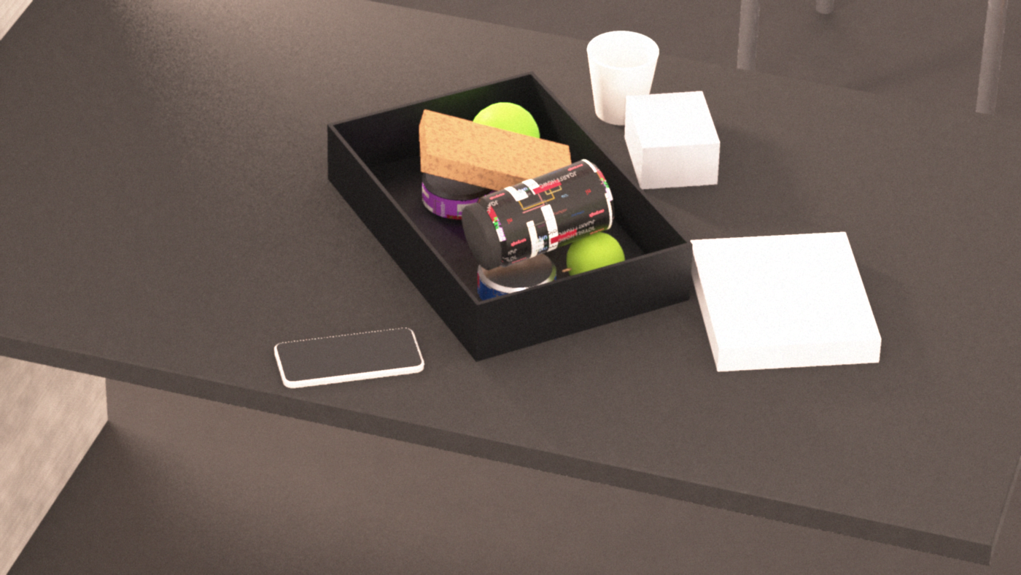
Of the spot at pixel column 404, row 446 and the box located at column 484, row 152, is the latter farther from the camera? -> no
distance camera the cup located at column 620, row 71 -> 4.16 meters
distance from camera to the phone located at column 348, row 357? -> 3.83 meters
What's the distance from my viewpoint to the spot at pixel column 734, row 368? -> 3.84 meters
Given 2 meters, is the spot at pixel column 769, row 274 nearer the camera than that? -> no
